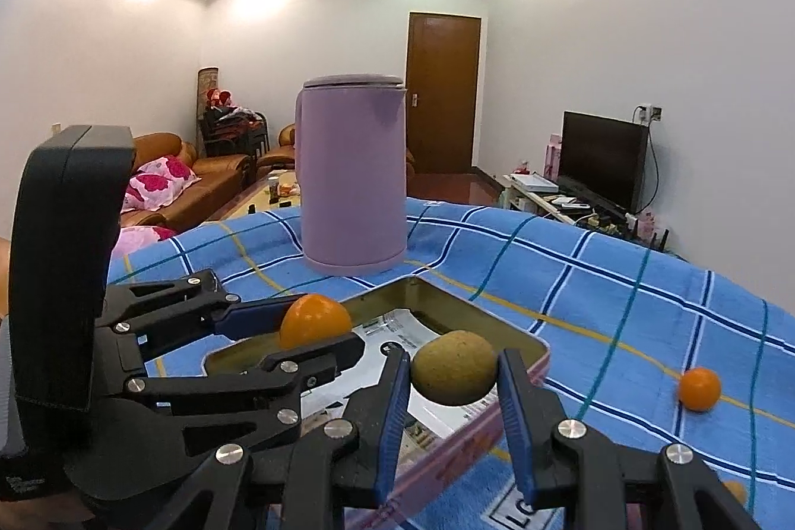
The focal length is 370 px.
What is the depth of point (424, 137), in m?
4.281
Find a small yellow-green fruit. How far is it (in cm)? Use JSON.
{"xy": [454, 371], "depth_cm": 11.1}
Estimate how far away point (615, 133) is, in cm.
166.7
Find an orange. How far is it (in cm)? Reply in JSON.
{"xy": [316, 318], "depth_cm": 16.3}
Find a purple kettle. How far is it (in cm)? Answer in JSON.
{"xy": [349, 119], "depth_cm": 35.0}
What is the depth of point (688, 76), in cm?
124.4
